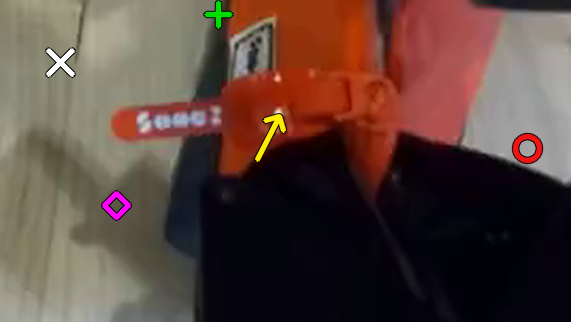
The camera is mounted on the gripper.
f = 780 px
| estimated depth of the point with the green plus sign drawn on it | 31.0 cm. |
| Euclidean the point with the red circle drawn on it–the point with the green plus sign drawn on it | 13.2 cm. |
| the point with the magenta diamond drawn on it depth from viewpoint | 26.0 cm. |
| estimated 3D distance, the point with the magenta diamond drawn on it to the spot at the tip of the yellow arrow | 9.4 cm. |
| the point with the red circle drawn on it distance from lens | 31.9 cm. |
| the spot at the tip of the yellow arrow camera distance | 18.9 cm. |
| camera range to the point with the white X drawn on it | 28.0 cm. |
